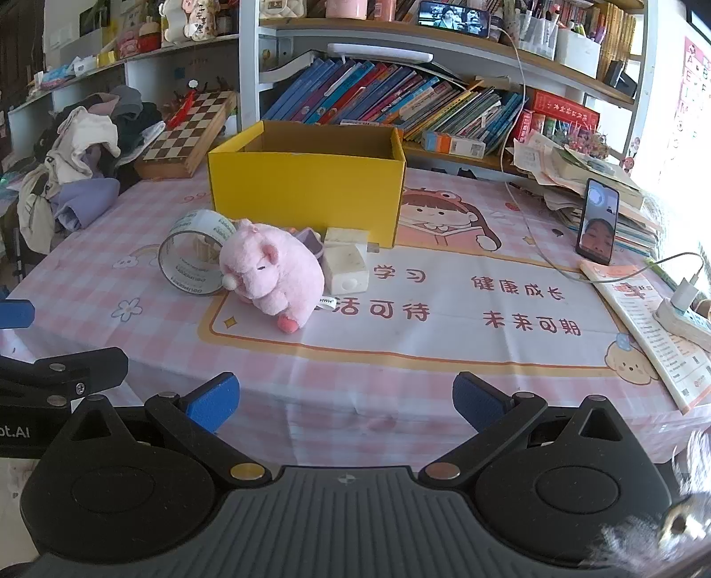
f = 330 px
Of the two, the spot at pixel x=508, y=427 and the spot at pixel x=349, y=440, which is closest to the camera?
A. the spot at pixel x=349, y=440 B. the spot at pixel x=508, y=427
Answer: B.
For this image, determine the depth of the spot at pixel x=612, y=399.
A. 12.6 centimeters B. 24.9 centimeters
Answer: B.
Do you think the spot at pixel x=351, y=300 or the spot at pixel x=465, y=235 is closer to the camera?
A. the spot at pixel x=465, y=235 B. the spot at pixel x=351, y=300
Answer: B.
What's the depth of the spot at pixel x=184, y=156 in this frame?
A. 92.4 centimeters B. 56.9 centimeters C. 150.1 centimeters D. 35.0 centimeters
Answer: B.
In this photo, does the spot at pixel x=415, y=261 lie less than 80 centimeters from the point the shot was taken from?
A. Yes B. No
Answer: A.
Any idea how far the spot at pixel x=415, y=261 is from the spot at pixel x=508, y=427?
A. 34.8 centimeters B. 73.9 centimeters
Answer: A.
